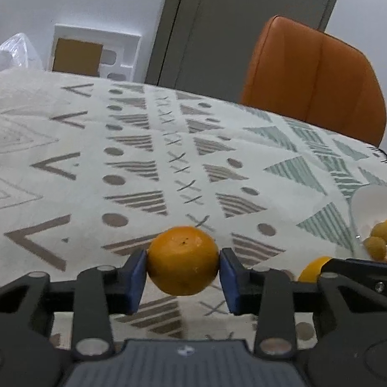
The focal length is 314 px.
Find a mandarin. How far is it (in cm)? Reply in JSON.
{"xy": [183, 260], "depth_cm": 13.1}
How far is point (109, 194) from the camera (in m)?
0.24
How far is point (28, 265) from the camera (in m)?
0.17
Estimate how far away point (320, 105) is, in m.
0.76
